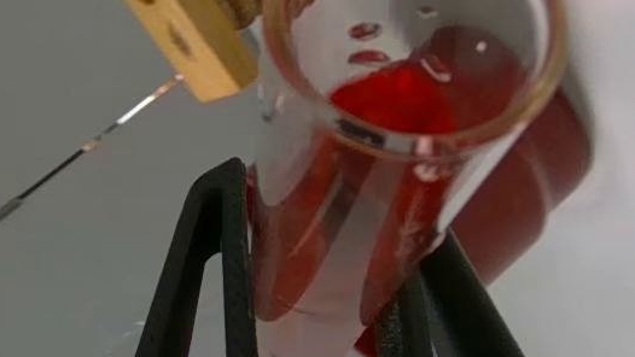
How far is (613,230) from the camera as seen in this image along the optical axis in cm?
27.7

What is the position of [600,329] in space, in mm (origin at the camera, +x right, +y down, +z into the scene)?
(116, 63, 331)

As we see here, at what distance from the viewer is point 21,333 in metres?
0.399

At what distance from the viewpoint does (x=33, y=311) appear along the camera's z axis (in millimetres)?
400

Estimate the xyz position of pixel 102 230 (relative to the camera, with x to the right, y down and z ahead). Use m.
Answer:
(-0.116, 0.028, 0.410)

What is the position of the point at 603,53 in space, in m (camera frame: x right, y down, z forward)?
(0.077, -0.034, 0.223)

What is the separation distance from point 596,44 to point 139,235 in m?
0.269

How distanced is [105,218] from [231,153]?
3.06 inches

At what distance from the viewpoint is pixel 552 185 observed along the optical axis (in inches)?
9.80

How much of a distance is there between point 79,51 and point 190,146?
77mm

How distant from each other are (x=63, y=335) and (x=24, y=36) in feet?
0.522

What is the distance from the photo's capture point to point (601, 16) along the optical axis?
0.214m

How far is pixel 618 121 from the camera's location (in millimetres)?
237

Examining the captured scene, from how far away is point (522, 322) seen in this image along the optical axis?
0.396 m

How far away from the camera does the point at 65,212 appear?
403 millimetres

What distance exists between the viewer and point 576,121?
0.249 meters
